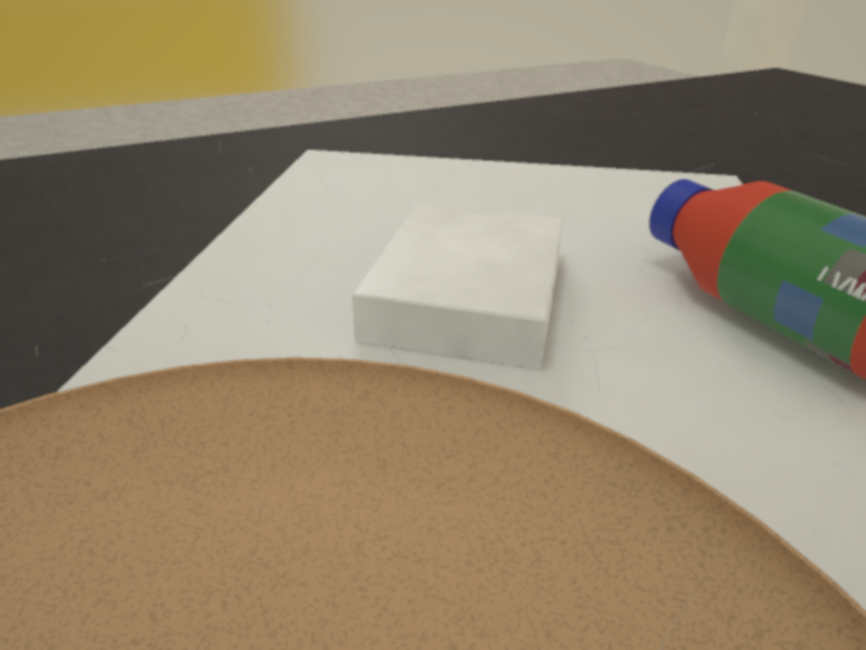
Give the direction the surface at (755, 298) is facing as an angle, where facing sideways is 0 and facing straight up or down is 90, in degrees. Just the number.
17
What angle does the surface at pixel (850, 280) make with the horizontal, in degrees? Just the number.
59
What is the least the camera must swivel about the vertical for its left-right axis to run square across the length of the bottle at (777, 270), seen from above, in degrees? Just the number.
29
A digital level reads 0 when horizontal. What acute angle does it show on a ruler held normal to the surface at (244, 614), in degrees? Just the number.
90
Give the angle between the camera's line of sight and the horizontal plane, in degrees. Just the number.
32
